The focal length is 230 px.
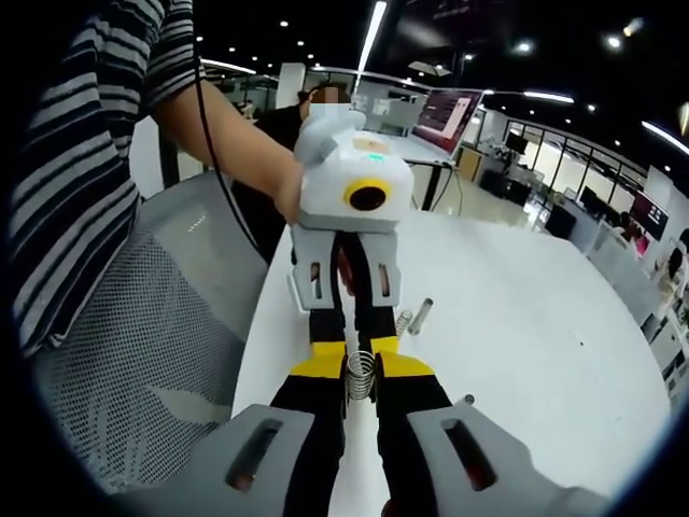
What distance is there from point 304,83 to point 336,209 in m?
6.524

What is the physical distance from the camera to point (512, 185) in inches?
160.96

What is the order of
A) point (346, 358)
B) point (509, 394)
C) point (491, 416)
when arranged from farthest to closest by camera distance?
point (509, 394) > point (491, 416) > point (346, 358)

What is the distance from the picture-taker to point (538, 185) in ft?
12.918

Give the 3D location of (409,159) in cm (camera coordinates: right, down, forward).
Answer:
(14.4, -24.9, 55.0)

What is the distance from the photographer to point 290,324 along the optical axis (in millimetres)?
265

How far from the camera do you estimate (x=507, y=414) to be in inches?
6.96

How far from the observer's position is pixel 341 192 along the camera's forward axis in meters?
0.131

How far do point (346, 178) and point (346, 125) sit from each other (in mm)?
42

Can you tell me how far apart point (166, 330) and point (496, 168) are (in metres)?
5.642

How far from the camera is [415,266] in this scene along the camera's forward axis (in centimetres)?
40.0

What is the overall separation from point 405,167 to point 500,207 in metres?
4.637

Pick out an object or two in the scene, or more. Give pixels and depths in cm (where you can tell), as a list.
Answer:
- grey mesh chair [140, 355]
- pin [423, 315]: 25.5 cm

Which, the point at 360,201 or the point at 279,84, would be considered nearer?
the point at 360,201

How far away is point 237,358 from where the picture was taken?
9.13 inches

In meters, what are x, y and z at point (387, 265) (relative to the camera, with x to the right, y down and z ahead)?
(0.024, 0.008, 0.170)

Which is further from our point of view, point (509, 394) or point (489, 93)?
point (489, 93)

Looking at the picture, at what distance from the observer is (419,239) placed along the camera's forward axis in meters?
0.485
